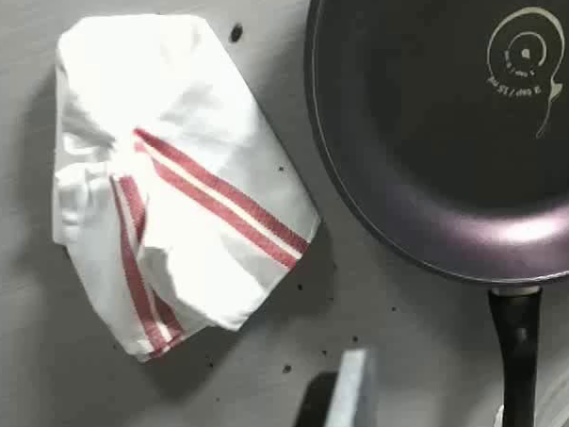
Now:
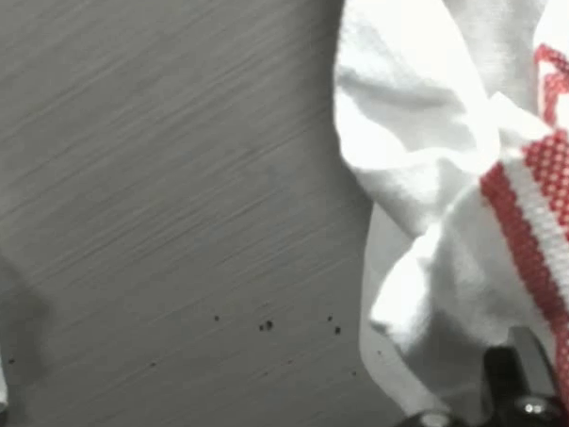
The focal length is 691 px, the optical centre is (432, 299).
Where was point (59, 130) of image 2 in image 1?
[16, 196]
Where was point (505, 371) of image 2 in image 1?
moved
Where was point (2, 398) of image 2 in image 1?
out of view
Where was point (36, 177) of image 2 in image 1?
out of view
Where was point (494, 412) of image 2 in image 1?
on the gripper
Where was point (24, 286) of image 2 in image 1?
out of view
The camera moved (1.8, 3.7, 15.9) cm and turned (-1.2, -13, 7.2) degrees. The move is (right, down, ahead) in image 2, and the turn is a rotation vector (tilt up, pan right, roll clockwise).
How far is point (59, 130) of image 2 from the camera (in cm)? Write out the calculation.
Match in image 1: (16, 196)
Lens distortion: small
Without the rotation = (16, 196) rotated by (1.2, 13, -7.2) degrees = (197, 231)
Disparity in x = 197 − 59 = 138 px
Pixels from centre = 197 − 432 = -235 px
Depth = (focal length × move right − pixels from centre × move ahead) / disparity = (691 × 1.8 − (-235) × 15.9) / 138 = (1243.8 − (-3736.5)) / 138 = 4980.3 / 138 = 36.1 cm
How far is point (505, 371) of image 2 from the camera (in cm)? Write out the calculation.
Match in image 1: it moved, so can't triangulate
Estimated depth ≈ 14.5 cm
